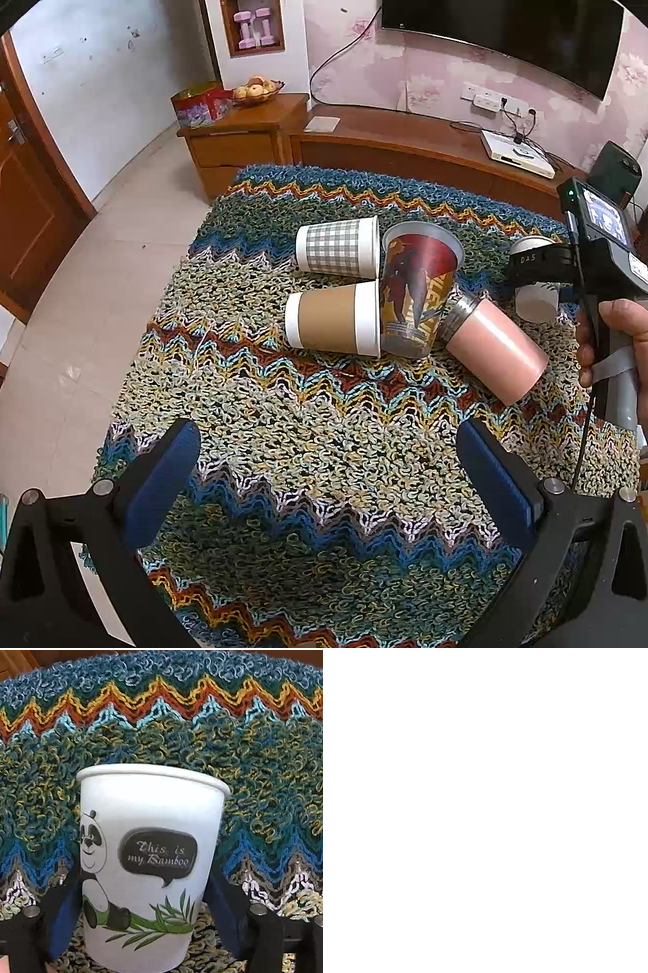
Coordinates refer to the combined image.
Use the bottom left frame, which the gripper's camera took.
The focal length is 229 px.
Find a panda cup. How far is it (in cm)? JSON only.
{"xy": [146, 867], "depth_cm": 7.7}
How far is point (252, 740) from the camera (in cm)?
14.5
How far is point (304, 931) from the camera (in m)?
0.06
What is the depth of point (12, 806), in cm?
15.5
